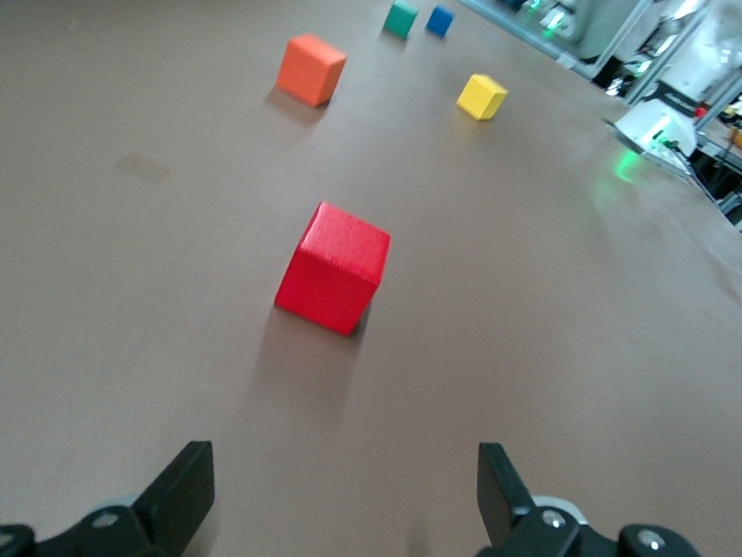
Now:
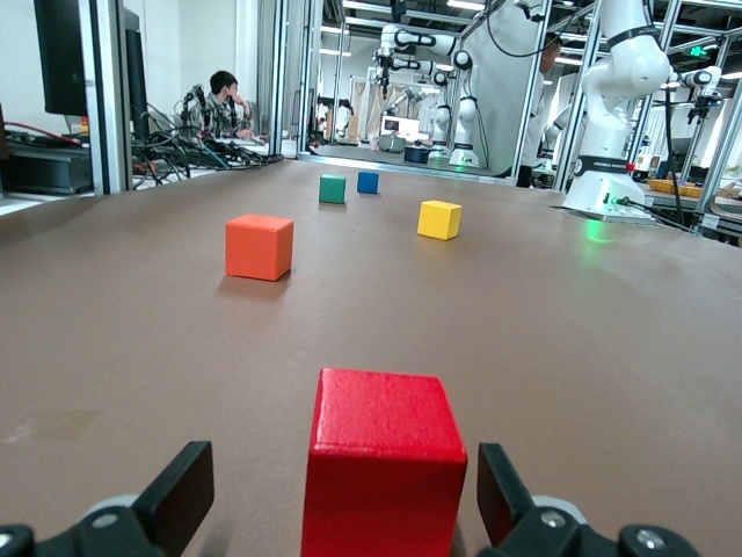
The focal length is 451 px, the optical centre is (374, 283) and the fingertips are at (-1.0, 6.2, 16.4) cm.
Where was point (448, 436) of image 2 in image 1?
[375, 267]
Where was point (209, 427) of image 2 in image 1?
[239, 207]
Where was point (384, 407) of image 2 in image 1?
[348, 239]
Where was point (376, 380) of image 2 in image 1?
[351, 221]
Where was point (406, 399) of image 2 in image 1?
[363, 240]
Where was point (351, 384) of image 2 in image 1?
[335, 218]
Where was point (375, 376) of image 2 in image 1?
[351, 218]
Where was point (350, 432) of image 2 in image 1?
[323, 245]
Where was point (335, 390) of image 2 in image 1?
[324, 218]
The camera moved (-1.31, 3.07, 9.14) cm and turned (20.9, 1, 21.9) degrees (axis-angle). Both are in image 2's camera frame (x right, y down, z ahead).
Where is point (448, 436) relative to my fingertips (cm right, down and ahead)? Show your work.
Same point in image 1: (375, 267)
Lens distortion: small
Corrected for the turn = (375, 267) rotated by (-20.9, -1, -21.9) degrees = (393, 435)
Shift in x = 393 - 448 = -55 px
Pixels from centre = 393 - 374 = 19 px
Depth = (focal length · move right - pixels from centre · move ahead) / shift = (451 · (-1.31) - 19 · 9.14) / (-55) = (-590.81 - 173.66) / (-55) = -764.47 / (-55) = 13.9 cm
Right of the camera = (x - centre x) · depth / focal length = (448 - 374) · 13.9 / 451 = 2.3 cm
Down from the camera = (y - centre y) · depth / focal length = (436 - 283) · 13.9 / 451 = 4.7 cm
Offset = (right, down, depth) - fingertips = (2.3, 4.7, 13.9) - (-1.0, 6.2, 16.4) = (3.3, -1.5, -2.5) cm
Is that point where the fingertips would close? maybe
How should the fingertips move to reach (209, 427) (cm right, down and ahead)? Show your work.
Same point in image 1: (239, 207)
Lens distortion: small
Corrected for the turn = (239, 207) rotated by (-20.9, -1, -21.9) degrees = (240, 429)
Shift in x = 240 - 209 = 31 px
Pixels from centre = 240 - 374 = -134 px
Depth = (focal length · move right - pixels from centre · move ahead) / shift = (451 · (-1.31) - (-134) · 9.14) / 31 = (-590.81 - (-1224.76)) / 31 = 633.95 / 31 = 20.5 cm
Right of the camera = (x - centre x) · depth / focal length = (209 - 374) · 20.5 / 451 = -7.5 cm
Down from the camera = (y - centre y) · depth / focal length = (427 - 283) · 20.5 / 451 = 6.5 cm
Offset = (right, down, depth) - fingertips = (-7.5, 6.5, 20.5) - (-1.0, 6.2, 16.4) = (-6.5, 0.3, 4.1) cm
Is that point where the fingertips would close? no
